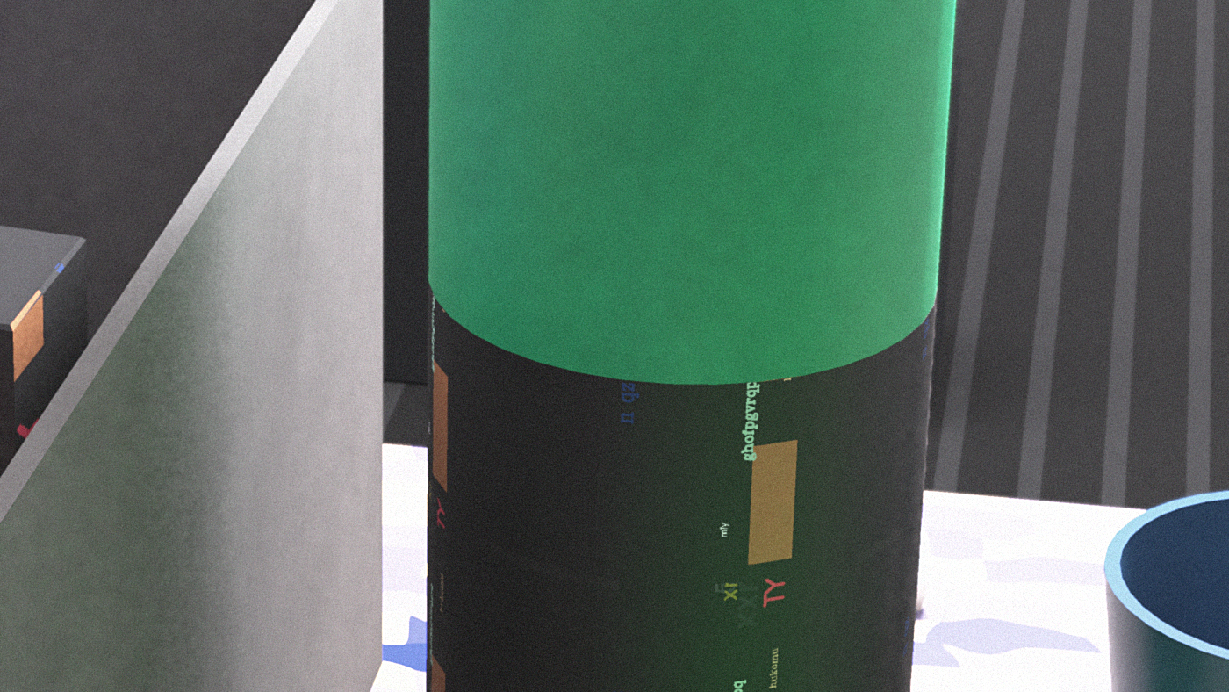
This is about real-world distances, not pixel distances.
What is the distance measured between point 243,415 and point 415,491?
0.237 metres

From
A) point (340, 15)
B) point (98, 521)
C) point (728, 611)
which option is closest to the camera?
point (98, 521)

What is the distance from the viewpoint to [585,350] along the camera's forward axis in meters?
0.635

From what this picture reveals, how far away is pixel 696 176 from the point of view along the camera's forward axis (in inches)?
24.37

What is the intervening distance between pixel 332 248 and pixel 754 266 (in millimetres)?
161

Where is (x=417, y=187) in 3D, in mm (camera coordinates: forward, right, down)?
(2730, -138, -111)

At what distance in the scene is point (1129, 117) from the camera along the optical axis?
3.311 m

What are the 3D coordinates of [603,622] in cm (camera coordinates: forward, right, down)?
(65.5, -0.2, 4.6)

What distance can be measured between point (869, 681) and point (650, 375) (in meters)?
0.078

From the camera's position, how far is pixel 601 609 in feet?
2.146

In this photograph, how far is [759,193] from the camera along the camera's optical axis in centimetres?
62.2

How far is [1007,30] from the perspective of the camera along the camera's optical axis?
11.475ft

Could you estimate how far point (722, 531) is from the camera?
0.646 meters

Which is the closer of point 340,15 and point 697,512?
point 697,512

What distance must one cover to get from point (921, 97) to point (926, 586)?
0.865 feet

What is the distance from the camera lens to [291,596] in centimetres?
75.7

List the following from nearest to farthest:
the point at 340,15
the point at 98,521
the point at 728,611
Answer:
the point at 98,521 → the point at 728,611 → the point at 340,15

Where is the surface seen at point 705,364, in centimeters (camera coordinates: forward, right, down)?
(63.3, 1.5, 0.3)

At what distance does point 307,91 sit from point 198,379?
0.087 meters

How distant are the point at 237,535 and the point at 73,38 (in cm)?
14.7

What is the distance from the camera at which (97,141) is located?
0.814 m

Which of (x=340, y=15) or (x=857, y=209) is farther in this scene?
(x=340, y=15)
